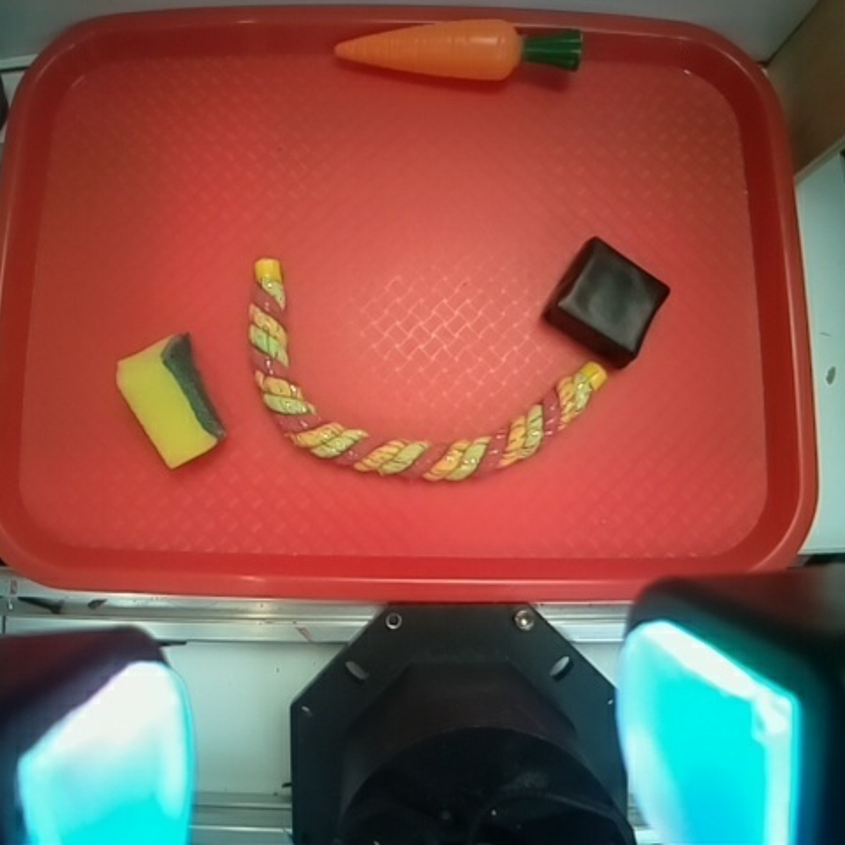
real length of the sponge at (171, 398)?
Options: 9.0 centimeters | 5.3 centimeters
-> 5.3 centimeters
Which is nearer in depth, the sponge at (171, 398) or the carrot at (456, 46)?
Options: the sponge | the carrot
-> the sponge
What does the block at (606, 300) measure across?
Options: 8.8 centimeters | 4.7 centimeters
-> 4.7 centimeters
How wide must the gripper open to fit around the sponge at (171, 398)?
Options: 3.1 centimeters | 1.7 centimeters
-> 3.1 centimeters
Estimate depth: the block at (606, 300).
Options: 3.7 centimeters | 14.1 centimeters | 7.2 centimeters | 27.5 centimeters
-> 27.5 centimeters
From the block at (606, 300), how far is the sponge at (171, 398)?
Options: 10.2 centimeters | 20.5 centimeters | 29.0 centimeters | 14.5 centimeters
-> 20.5 centimeters
